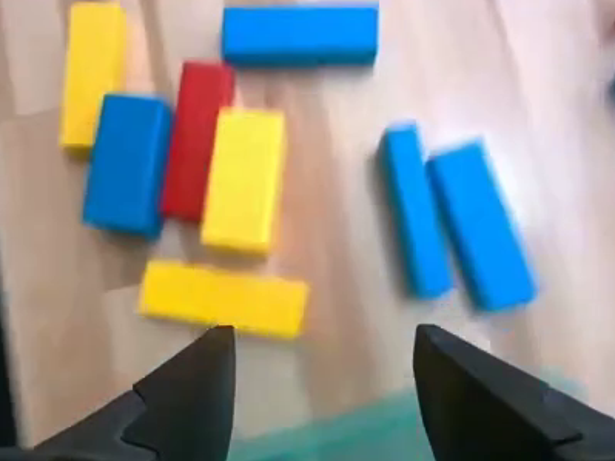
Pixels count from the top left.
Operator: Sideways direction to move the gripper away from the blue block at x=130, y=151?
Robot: right
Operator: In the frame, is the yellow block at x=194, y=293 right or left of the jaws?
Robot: left
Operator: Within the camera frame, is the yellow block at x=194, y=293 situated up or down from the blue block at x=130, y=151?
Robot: down
